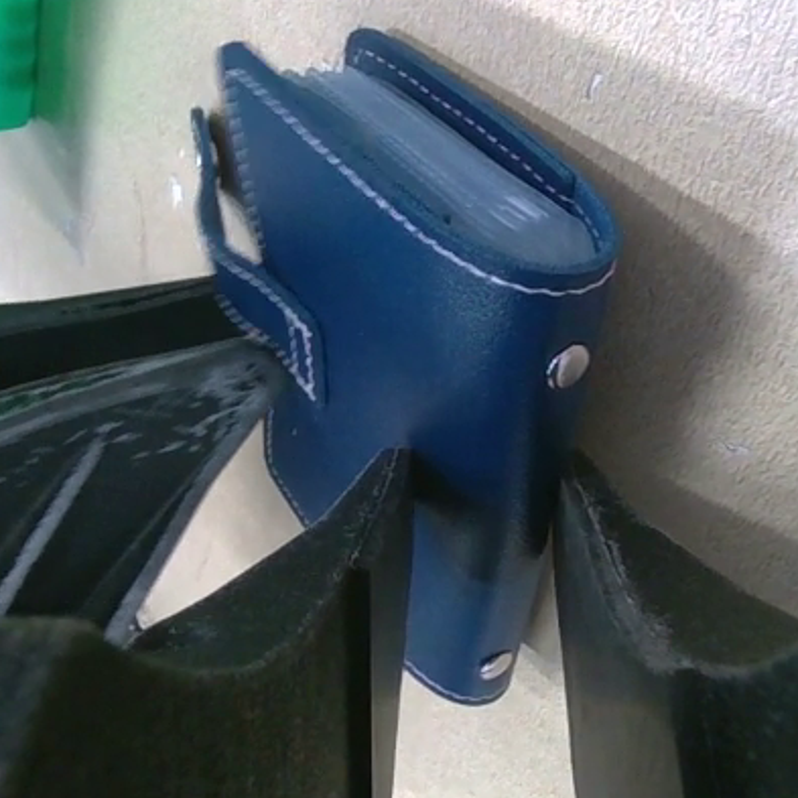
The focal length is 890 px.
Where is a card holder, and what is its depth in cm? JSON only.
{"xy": [425, 313], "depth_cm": 11.9}
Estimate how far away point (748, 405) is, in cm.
12.3
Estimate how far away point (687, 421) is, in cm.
13.1
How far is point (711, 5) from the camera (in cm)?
10.8
